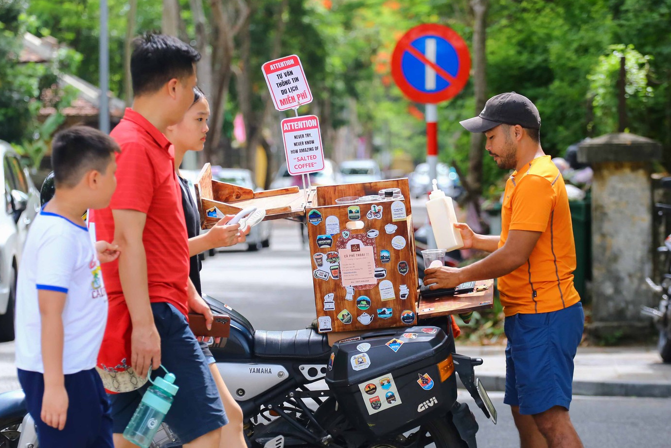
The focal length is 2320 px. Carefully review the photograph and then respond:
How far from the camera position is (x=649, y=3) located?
3242cm

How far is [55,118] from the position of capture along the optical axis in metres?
59.2

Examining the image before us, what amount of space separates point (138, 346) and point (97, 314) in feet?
1.55

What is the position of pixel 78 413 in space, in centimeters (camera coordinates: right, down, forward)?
(-81, 60, 729)

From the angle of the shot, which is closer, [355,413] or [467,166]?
[355,413]

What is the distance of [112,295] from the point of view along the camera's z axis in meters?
8.14

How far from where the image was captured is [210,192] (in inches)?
386

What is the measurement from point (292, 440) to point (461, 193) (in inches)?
1009

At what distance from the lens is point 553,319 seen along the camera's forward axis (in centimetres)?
960

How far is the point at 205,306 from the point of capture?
8.78 m

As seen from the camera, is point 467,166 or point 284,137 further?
point 467,166

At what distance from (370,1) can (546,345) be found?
201 feet

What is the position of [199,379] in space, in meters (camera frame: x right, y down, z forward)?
(-0.48, 0.55, 8.18)

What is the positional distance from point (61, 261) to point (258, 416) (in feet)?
9.65

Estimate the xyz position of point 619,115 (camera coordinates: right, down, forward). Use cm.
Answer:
(293, -112, 2403)

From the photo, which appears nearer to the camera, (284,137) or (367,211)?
(367,211)

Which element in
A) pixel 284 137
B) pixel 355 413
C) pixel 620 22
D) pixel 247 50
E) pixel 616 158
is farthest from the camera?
pixel 247 50

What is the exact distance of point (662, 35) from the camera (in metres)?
29.6

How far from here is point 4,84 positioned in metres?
48.2

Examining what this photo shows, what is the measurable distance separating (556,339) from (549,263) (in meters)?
0.33

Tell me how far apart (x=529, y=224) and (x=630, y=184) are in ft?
40.7

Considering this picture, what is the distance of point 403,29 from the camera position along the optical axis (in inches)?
2650

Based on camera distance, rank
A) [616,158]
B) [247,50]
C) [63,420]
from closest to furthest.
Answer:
[63,420], [616,158], [247,50]
